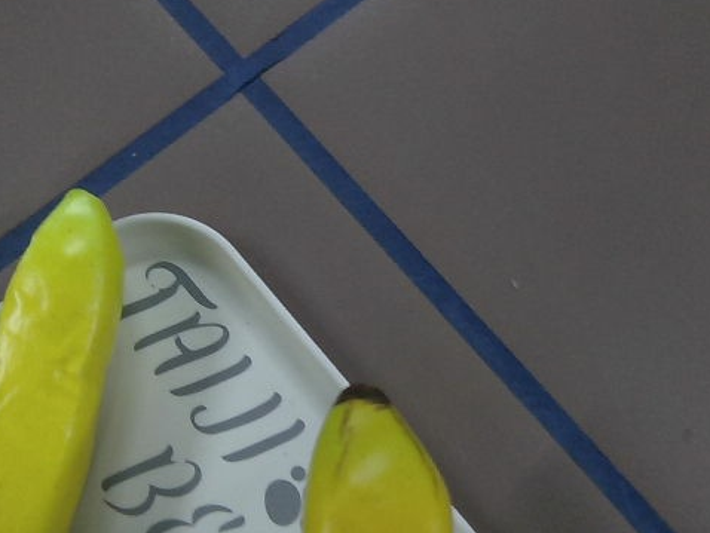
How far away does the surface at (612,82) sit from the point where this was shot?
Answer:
28.0 centimeters
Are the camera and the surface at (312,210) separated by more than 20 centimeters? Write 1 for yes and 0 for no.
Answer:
1
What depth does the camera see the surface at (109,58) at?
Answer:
26.5 centimeters
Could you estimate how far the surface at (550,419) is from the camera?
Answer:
24.2 centimeters
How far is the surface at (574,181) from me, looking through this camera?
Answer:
26.7 centimeters
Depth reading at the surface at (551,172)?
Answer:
26.8 centimeters
